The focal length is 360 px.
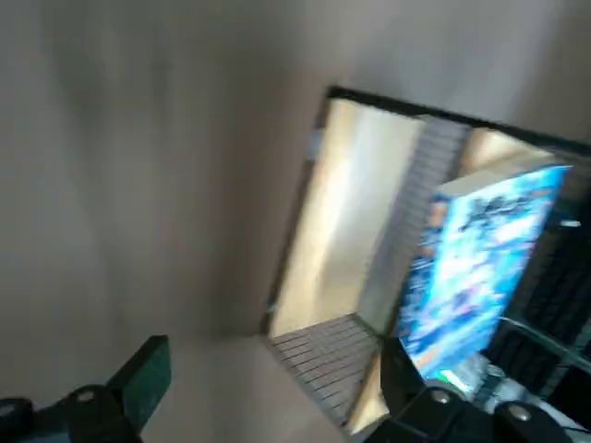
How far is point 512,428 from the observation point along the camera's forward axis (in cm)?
8.4

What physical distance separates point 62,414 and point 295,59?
31.4cm

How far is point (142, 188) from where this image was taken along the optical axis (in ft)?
0.913

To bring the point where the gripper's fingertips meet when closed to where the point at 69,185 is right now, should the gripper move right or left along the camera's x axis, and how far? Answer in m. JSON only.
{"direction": "left", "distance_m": 0.146}

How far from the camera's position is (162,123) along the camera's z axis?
0.268 metres

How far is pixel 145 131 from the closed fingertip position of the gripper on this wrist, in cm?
19.1

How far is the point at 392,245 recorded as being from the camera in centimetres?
59.6

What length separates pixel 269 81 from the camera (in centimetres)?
31.6

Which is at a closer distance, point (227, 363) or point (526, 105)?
point (227, 363)

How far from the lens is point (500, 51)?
1.967 feet

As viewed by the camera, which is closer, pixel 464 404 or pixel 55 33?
pixel 464 404

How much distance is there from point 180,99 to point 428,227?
223mm

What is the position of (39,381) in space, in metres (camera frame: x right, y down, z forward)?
(-0.205, 0.124, 0.283)

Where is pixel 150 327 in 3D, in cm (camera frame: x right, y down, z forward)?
(-13.8, 9.5, 33.7)

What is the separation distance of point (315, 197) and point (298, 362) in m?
0.278

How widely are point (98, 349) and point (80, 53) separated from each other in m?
0.234

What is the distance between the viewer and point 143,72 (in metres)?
0.245

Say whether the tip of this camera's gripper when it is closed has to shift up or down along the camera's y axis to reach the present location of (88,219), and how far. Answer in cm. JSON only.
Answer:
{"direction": "up", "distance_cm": 5.6}

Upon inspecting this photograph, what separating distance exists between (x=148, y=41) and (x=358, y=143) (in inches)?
9.83

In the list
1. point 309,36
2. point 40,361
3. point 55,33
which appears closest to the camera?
point 55,33

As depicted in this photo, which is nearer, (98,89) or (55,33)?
(55,33)

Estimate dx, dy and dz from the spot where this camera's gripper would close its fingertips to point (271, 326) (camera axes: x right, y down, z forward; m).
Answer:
(-0.025, 0.075, 0.294)

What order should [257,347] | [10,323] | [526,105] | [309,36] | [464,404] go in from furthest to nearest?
[526,105]
[257,347]
[309,36]
[10,323]
[464,404]

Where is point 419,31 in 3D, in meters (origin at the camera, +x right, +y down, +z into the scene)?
(0.148, -0.236, 0.430)

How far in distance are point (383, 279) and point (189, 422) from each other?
37.1 cm

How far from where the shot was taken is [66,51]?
0.696 ft

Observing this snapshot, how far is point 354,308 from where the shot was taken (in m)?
0.593
